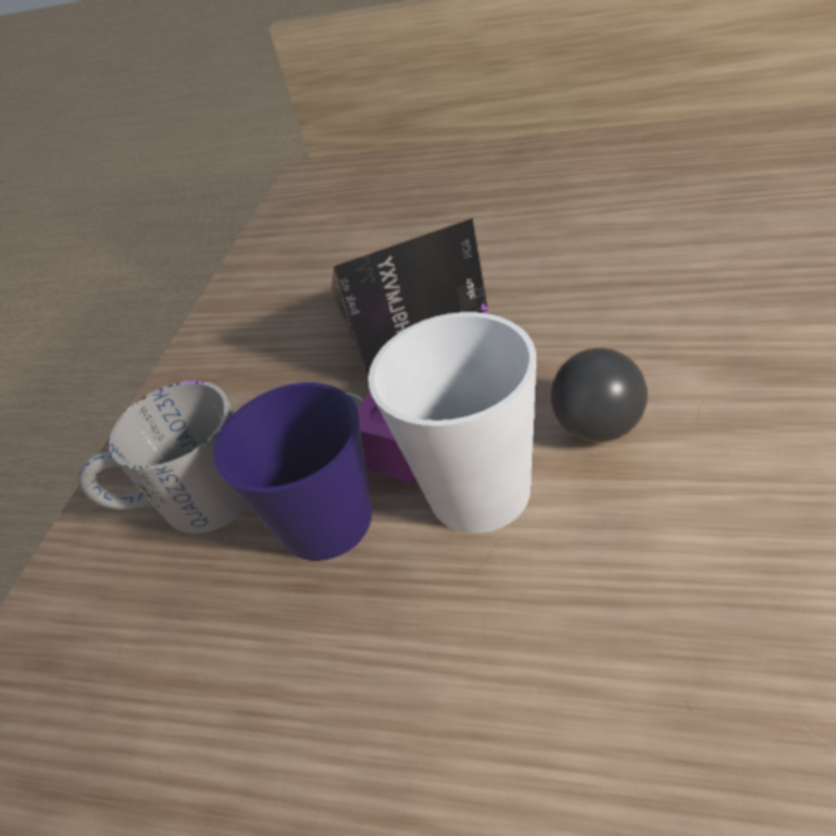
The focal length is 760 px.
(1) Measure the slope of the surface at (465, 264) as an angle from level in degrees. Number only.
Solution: 90
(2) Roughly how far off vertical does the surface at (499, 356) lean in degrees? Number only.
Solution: 7
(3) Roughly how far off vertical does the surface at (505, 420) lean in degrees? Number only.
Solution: 7
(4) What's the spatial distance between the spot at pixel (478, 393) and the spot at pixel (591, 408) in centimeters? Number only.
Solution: 6.5
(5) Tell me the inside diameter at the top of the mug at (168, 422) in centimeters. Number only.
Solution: 6.9
